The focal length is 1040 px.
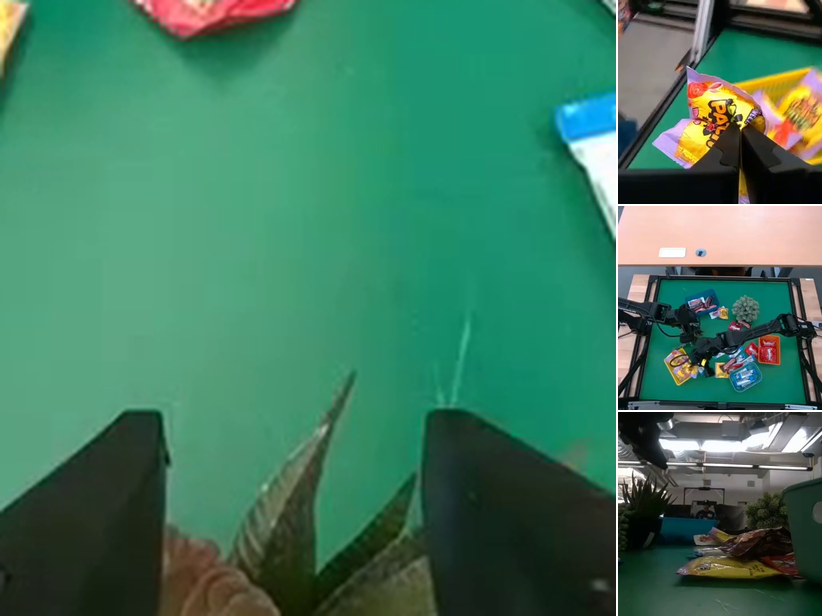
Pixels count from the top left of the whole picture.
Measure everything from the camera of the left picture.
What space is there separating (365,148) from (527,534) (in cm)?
23.8

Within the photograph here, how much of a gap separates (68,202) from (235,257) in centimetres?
5.0

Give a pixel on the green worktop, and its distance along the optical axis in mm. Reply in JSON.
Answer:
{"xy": [346, 173], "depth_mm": 305}

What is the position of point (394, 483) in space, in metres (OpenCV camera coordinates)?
(0.021, 0.046, 0.277)

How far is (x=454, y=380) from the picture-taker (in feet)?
0.946

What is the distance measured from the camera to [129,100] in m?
0.304

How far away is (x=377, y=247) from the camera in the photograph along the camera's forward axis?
299 mm

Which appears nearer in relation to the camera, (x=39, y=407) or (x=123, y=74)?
(x=39, y=407)

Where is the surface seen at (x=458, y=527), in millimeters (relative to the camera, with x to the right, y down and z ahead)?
(13, 19, 95)

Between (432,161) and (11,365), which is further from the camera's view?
(432,161)

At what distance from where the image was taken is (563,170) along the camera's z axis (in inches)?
12.38

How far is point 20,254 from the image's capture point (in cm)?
28.4

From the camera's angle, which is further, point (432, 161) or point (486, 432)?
point (432, 161)

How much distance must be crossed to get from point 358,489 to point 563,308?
0.078 metres

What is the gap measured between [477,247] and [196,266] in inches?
3.15

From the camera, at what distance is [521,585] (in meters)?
0.082

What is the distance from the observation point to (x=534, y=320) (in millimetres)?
297

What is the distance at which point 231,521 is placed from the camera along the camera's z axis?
0.267 m
